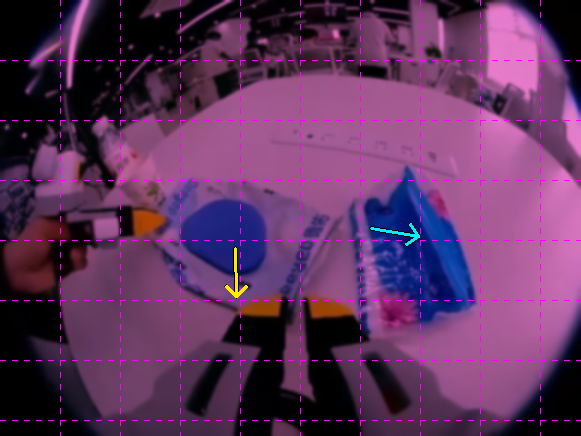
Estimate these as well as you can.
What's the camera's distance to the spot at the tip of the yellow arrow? 13.8 centimetres.
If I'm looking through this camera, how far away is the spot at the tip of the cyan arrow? 12.2 centimetres.
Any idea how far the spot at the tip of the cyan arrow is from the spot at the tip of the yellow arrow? 14.8 centimetres.
